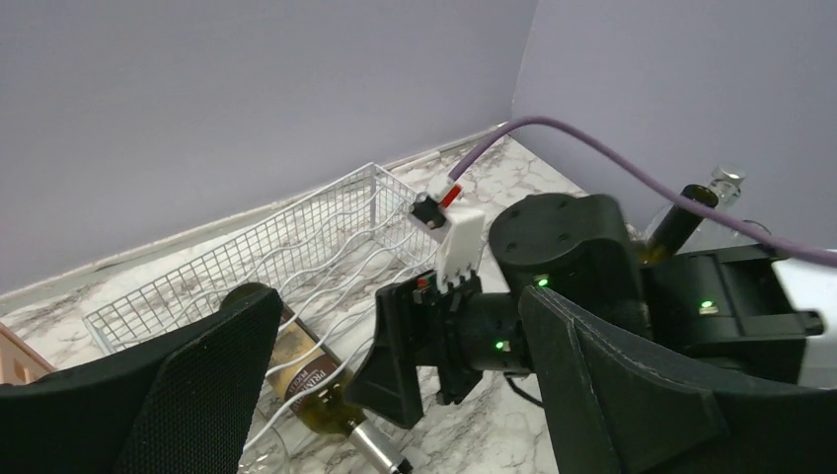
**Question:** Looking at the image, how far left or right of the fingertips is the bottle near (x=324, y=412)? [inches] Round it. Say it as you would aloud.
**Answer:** left by four inches

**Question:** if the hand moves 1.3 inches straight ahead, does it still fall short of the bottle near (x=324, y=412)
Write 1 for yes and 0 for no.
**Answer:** 1

